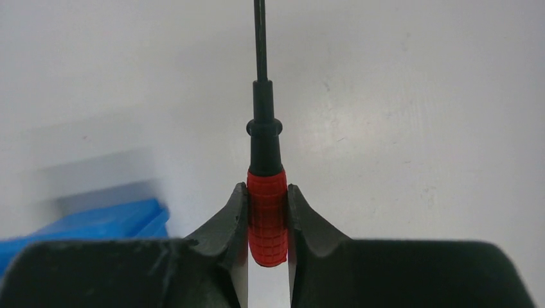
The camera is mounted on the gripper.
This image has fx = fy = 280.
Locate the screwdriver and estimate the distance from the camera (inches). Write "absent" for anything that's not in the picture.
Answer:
(267, 221), 5.2 in
